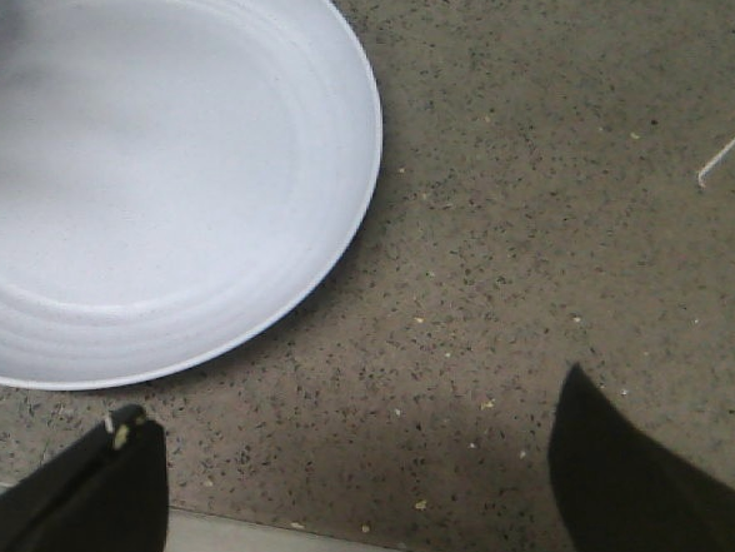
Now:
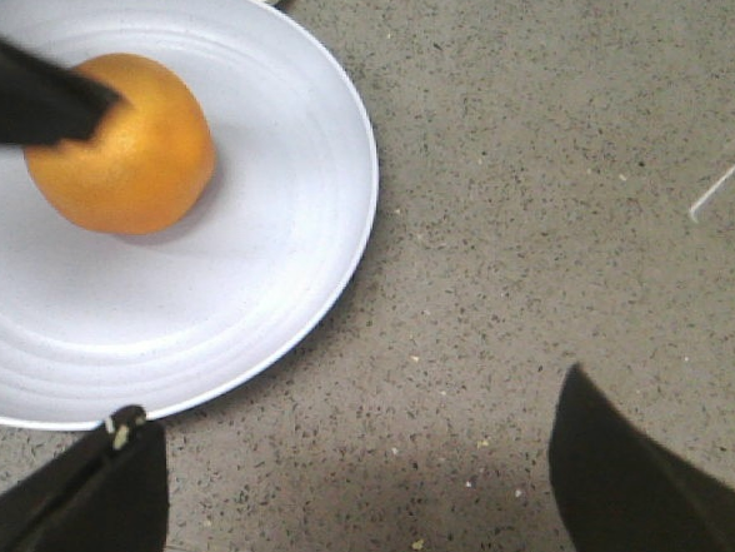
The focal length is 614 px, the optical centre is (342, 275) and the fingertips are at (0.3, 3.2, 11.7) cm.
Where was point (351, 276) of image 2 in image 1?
[352, 237]
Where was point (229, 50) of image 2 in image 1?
[227, 2]
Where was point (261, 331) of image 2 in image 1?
[262, 291]
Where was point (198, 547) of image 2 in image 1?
[199, 507]
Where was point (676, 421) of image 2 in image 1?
[685, 383]
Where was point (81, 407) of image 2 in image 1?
[79, 367]
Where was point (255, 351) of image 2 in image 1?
[255, 311]
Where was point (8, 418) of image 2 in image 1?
[4, 378]
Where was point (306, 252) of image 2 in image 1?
[307, 211]
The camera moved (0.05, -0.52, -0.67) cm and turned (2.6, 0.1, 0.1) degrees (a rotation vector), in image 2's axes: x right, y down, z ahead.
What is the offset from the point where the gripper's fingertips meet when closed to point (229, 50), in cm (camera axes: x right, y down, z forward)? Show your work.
In image 1: (227, 2)
Lens distortion: small
Without the rotation = (227, 2) rotated by (-2.6, -0.1, -0.1) degrees = (228, 35)
Disparity in y = 35 − 50 = -15 px
Pixels from centre = 35 − 275 = -240 px
Depth = (focal length × move down − pixels from centre × move ahead) ÷ disparity = (614 × (-0.52) − (-240) × (-0.67)) ÷ (-15) = (-319.28 − 160.8) ÷ (-15) = -480.08 ÷ (-15) = 32.0 cm
Right of the camera ≈ -5.8 cm
Down from the camera ≈ -11.6 cm
Offset = (right, down, depth) − fingertips = (-5.8, -11.6, 32.0) − (0.3, 3.2, 11.7) = (-6.1, -14.8, 20.3) cm
Between the fingers? no
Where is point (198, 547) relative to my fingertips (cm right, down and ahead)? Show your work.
In image 1: (199, 507)
Lens distortion: small
Without the rotation = (199, 507) rotated by (-2.6, -0.1, -0.1) degrees = (196, 540)
Disparity in y = 540 − 547 = -7 px, too small to triangulate
Depth by eye ≈ 22.8 cm
Right of the camera = (x − centre x) × depth ÷ focal length = (198 − 342) × 22.8 ÷ 614 = -5.3 cm
Down from the camera = (y − centre y) × depth ÷ focal length = (547 − 275) × 22.8 ÷ 614 = 10.1 cm
Offset = (right, down, depth) − fingertips = (-5.3, 10.1, 22.8) − (0.3, 3.2, 11.7) = (-5.6, 6.9, 11.1) cm
Between the fingers? no
